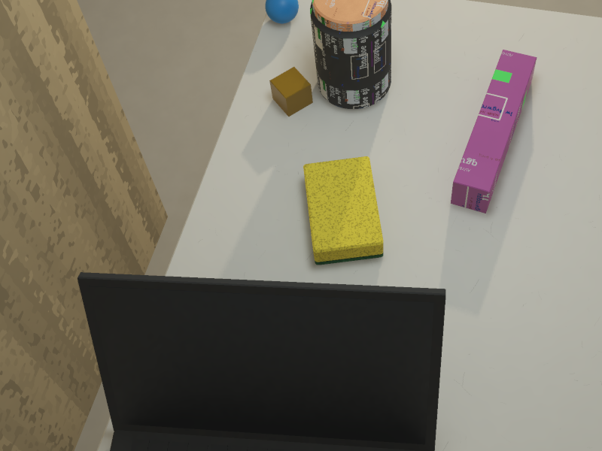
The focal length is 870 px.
Between the surface at (x=393, y=327) and the surface at (x=411, y=8), which is further from where the shot was taken? Use a full sentence.
Between the surface at (x=411, y=8) and the surface at (x=393, y=327), the one lying at greater depth is the surface at (x=411, y=8).
Need the farther of the sponge at (x=343, y=210) and the surface at (x=533, y=1) from the camera. Use a full sentence.
Of the pair the sponge at (x=343, y=210) and the surface at (x=533, y=1), the one farther out is the surface at (x=533, y=1).
Depth to the block at (x=291, y=91), please. Use a full sentence.
From the lens, the block at (x=291, y=91) is about 997 mm away.
